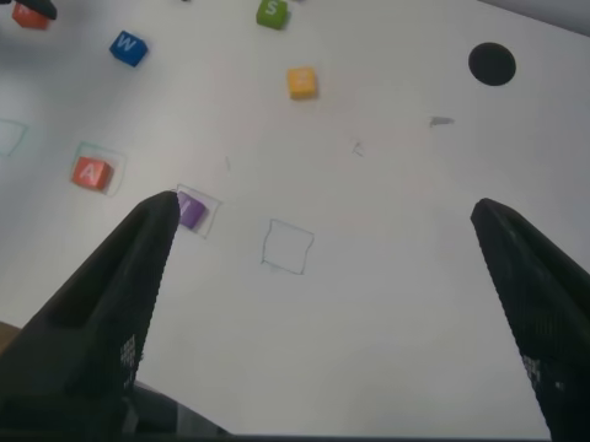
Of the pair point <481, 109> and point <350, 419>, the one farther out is point <481, 109>.
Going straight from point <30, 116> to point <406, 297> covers 470 millimeters.
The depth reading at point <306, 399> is 405 millimeters.
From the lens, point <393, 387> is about 410 millimeters away.
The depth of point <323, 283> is 429 millimeters.
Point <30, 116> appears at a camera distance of 453 millimeters.
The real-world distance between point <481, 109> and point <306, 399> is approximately 386 millimeters.
